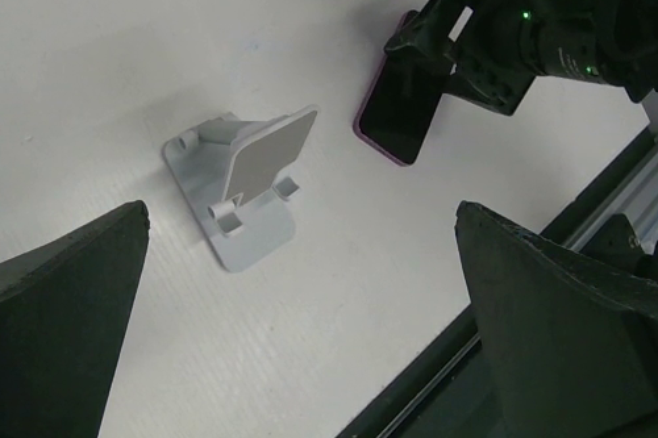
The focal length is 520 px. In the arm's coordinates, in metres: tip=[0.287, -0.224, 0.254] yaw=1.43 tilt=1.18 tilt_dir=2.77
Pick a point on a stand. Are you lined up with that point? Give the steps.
Stand: pixel (241, 179)
Going straight down, the gripper lands at: (138, 249)
Offset right in the picture ≈ 0.044 m
Offset up in the picture ≈ 0.041 m
Picture right, in the arm's axes = (cos(yaw), sin(yaw)) = (cos(1.43), sin(1.43)) = (0.140, 0.990)
Picture up, in the arm's axes = (-sin(yaw), cos(yaw)) = (-0.990, 0.140)
Move = offset right · picture right + offset up · picture up = 0.044 · (0.140, 0.990) + 0.041 · (-0.990, 0.140) = (-0.034, 0.049) m
Target = tip + move = (0.287, -0.224) + (-0.034, 0.049) = (0.253, -0.175) m
Length of the move = √((-0.034)² + 0.049²) = 0.060 m
Lined up (within 0.02 m)? 0.060 ≥ 0.02, so no
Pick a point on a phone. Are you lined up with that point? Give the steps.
Phone: pixel (396, 113)
Going straight down, the gripper lands at: (138, 249)
Offset right in the picture ≈ 0.219 m
Offset up in the picture ≈ 0.129 m
Picture right, in the arm's axes = (cos(yaw), sin(yaw)) = (cos(1.43), sin(1.43)) = (0.140, 0.990)
Picture up, in the arm's axes = (-sin(yaw), cos(yaw)) = (-0.990, 0.140)
Move = offset right · picture right + offset up · picture up = 0.219 · (0.140, 0.990) + 0.129 · (-0.990, 0.140) = (-0.097, 0.235) m
Target = tip + move = (0.287, -0.224) + (-0.097, 0.235) = (0.190, 0.011) m
Length of the move = √((-0.097)² + 0.235²) = 0.254 m
Lined up (within 0.02 m)? 0.254 ≥ 0.02, so no
